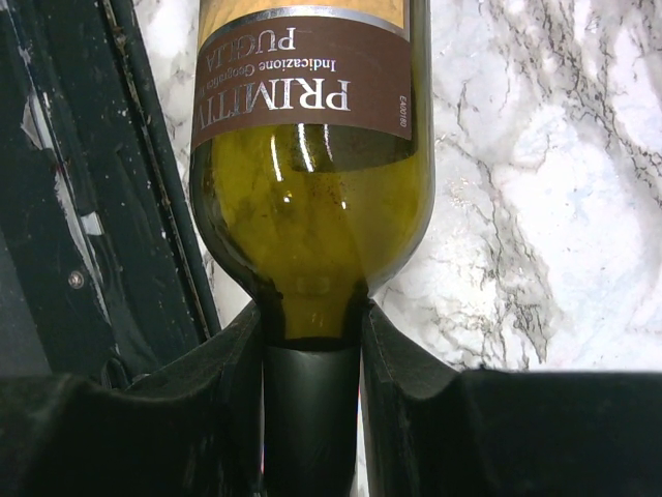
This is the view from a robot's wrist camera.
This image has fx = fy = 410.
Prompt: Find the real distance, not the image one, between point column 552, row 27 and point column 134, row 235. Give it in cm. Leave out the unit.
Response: 30.4

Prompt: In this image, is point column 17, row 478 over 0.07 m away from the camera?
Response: No

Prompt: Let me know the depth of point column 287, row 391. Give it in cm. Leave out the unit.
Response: 10.9

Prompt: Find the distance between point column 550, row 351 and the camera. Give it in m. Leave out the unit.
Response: 0.262

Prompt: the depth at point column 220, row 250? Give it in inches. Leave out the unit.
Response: 4.3

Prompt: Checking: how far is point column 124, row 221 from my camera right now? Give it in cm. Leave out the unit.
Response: 28.8

